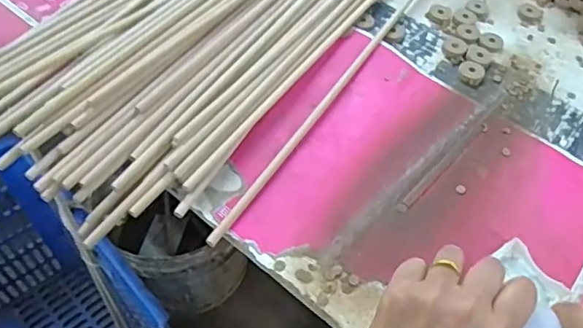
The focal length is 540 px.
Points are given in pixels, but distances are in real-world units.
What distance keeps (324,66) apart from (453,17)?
0.229 meters

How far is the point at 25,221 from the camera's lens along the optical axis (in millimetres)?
1064

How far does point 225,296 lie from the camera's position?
3.818ft

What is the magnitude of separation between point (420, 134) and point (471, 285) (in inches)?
12.91

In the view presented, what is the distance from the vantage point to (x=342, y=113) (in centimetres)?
65.3

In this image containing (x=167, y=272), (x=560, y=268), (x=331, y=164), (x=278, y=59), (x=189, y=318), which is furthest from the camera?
(x=189, y=318)

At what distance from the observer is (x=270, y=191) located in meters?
0.585

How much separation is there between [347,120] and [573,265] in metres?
0.294

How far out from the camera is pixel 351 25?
0.740 metres

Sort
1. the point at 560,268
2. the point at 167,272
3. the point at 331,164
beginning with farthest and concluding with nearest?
the point at 167,272, the point at 331,164, the point at 560,268

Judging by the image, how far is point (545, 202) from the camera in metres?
0.587

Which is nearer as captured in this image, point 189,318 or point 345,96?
point 345,96

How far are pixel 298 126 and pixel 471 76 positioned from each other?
0.833 feet

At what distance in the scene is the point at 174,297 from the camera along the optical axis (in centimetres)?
107.0

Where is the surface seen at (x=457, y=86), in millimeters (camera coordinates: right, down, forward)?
(220, -103, 697)

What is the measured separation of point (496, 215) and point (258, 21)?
0.380 meters

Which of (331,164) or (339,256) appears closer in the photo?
(339,256)

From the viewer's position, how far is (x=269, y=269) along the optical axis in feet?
1.744

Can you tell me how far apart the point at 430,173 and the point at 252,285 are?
2.202 ft

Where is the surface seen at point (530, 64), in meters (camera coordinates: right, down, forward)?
(0.336, -0.139, 0.727)

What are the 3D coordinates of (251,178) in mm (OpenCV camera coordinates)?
(-43, 16, 592)

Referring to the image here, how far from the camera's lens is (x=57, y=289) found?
118.2cm

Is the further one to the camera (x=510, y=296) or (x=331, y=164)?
(x=331, y=164)
